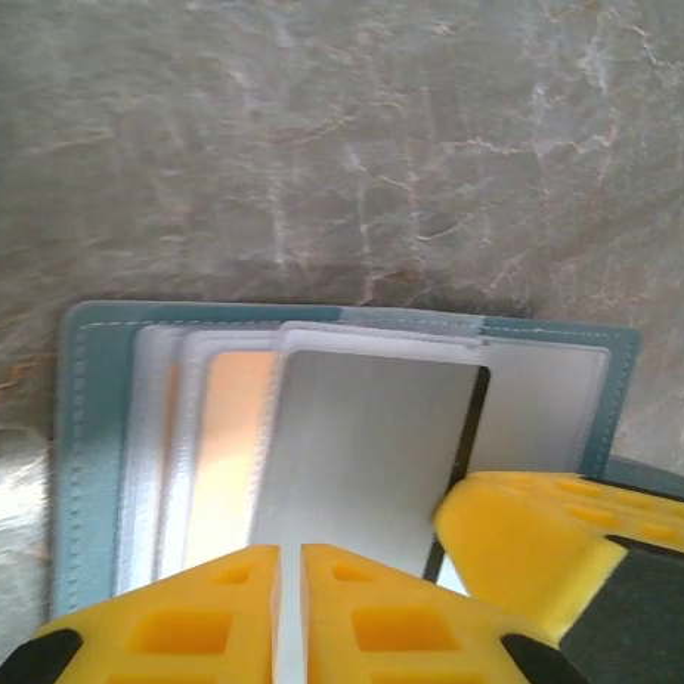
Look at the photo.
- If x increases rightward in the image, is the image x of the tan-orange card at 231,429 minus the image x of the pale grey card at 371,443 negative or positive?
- negative
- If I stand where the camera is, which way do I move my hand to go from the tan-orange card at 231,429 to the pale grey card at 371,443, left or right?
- right
